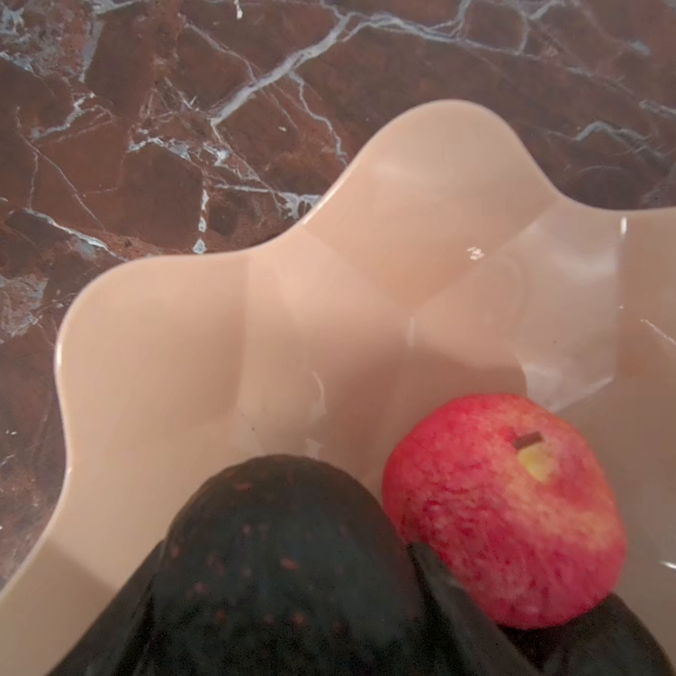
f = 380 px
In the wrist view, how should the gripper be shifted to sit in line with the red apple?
Shift 5.4 centimetres to the right and 1.4 centimetres up.
